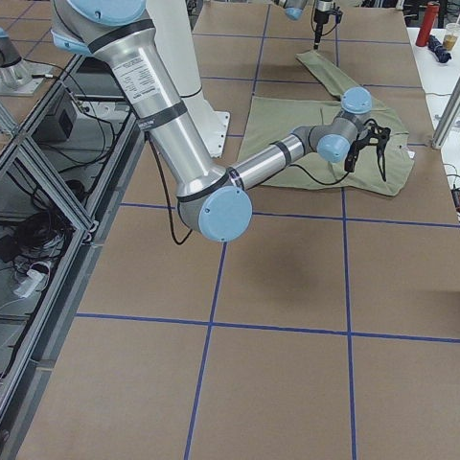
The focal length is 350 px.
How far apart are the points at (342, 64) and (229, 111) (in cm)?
66.4
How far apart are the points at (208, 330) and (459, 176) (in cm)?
116.2
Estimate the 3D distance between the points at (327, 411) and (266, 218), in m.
0.617
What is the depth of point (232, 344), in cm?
98.5
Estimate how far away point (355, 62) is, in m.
1.795
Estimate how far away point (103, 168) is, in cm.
232.6
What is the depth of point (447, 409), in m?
0.894
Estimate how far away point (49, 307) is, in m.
1.823
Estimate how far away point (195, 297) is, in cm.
106.6
